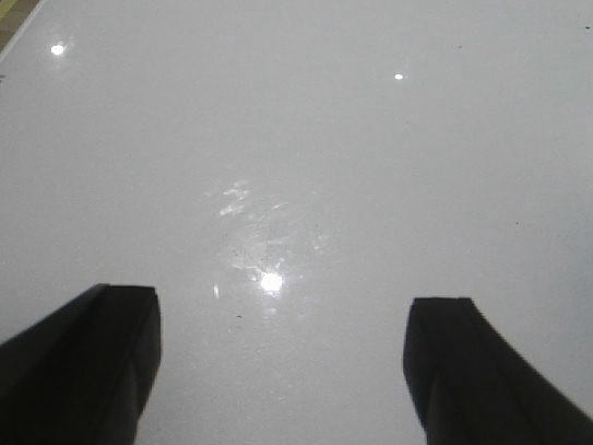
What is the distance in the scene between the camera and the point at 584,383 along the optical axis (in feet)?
1.181

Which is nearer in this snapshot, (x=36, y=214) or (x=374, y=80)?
(x=36, y=214)

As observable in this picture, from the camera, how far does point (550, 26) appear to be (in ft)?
2.000

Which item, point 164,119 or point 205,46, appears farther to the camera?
point 205,46

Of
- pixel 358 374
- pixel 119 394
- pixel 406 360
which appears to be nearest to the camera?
pixel 119 394

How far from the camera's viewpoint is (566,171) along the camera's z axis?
0.475 metres

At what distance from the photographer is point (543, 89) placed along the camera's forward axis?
543mm

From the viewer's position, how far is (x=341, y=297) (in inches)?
15.33

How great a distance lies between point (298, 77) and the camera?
0.538 meters

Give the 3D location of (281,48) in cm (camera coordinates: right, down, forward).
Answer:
(-1.6, -18.5, 56.6)

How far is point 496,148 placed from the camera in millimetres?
489

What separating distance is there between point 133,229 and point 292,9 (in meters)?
0.339

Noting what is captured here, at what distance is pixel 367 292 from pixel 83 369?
32.0cm

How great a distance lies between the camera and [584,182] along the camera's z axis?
468mm

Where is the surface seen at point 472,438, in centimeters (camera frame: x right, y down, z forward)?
(2.4, 3.0, 7.6)

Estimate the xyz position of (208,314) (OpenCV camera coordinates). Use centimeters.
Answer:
(-6.2, 6.4, 37.7)

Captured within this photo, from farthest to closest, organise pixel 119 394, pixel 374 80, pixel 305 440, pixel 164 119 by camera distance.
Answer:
pixel 374 80 > pixel 164 119 > pixel 305 440 > pixel 119 394

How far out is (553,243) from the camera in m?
0.427

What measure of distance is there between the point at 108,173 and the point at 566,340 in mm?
372

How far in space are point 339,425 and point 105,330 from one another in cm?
27.0

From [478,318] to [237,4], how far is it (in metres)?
0.583

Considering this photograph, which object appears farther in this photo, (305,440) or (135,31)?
(135,31)

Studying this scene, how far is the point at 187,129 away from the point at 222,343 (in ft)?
0.696
